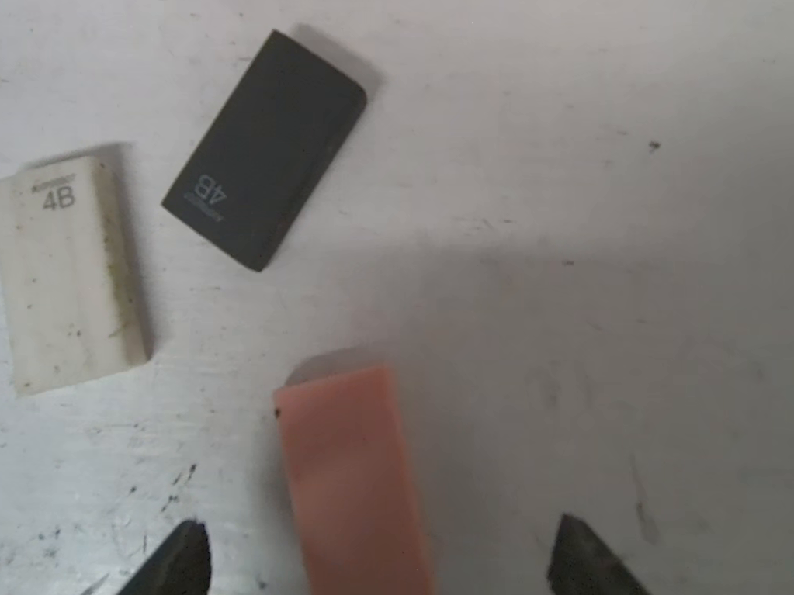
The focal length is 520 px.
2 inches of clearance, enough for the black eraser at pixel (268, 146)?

Yep

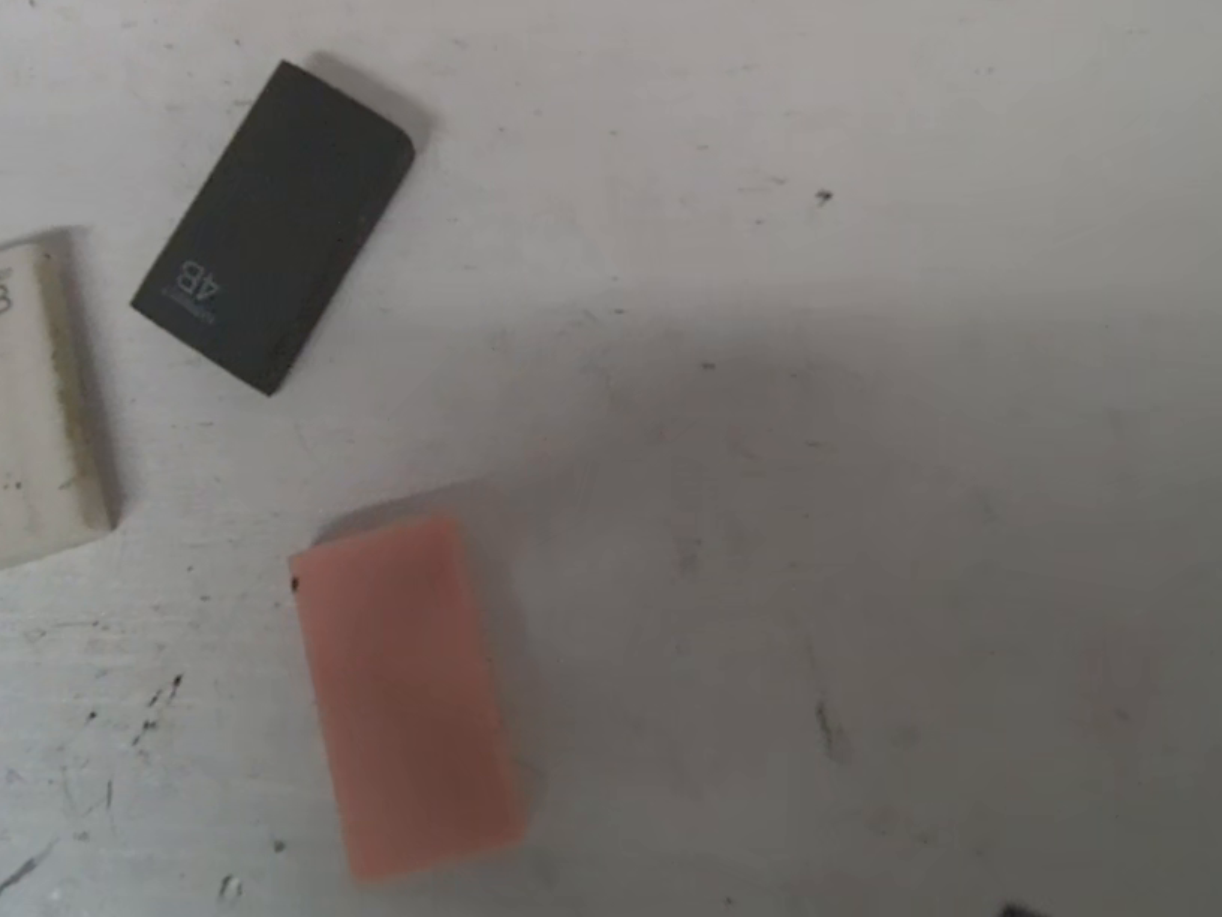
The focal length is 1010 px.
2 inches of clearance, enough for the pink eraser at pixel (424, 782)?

Yep

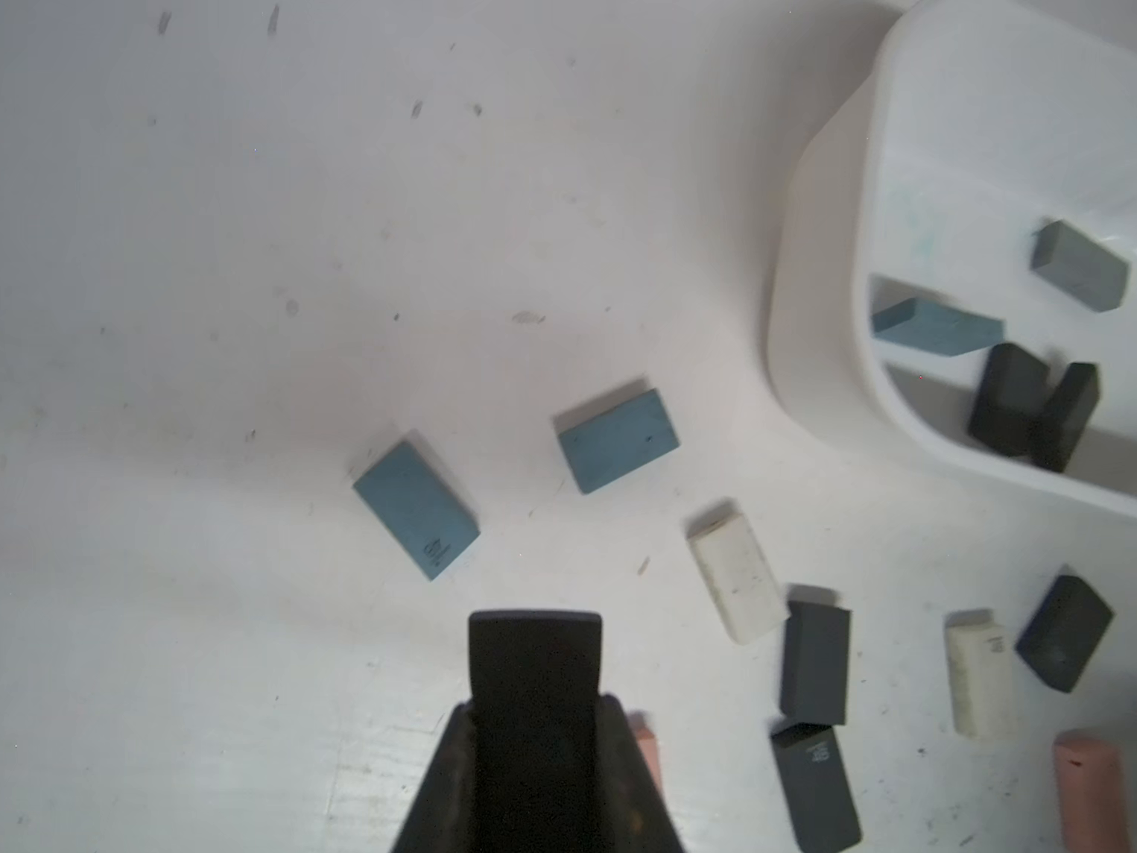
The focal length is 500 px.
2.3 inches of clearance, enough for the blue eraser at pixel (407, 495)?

Yep

